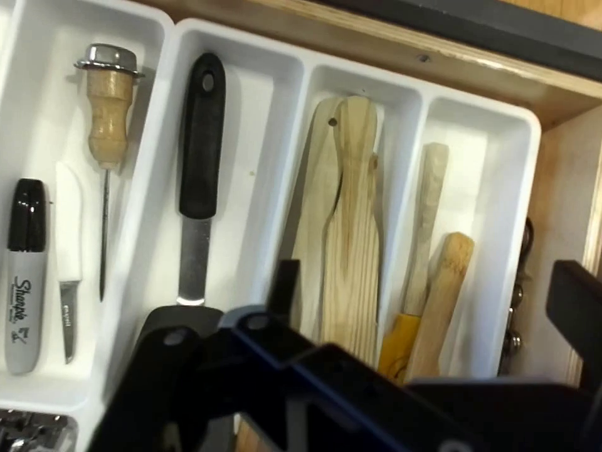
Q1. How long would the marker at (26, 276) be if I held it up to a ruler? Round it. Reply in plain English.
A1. It's 14 cm long.

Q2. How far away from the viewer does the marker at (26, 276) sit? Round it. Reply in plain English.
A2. It's roughly 33 cm from the lens.

